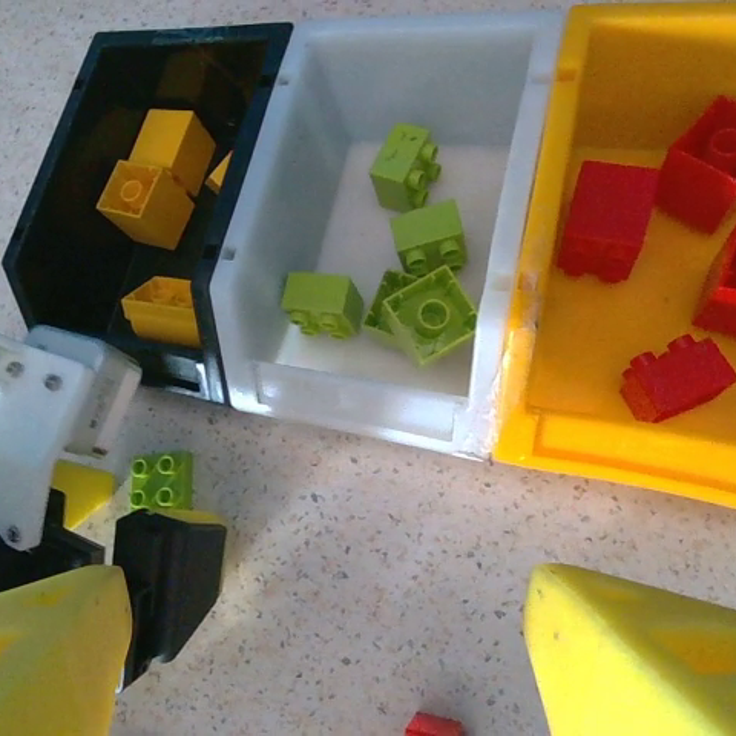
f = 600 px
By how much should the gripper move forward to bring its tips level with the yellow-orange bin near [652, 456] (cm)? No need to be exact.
12
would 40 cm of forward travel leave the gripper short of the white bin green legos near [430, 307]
no
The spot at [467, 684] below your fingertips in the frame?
yes
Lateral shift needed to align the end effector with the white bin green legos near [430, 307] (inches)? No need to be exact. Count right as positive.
+2
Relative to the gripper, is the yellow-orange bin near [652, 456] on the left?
no
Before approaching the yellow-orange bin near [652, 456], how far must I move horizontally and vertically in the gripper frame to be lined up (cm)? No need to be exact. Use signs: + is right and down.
+12, +5
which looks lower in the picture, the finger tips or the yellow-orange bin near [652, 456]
the finger tips
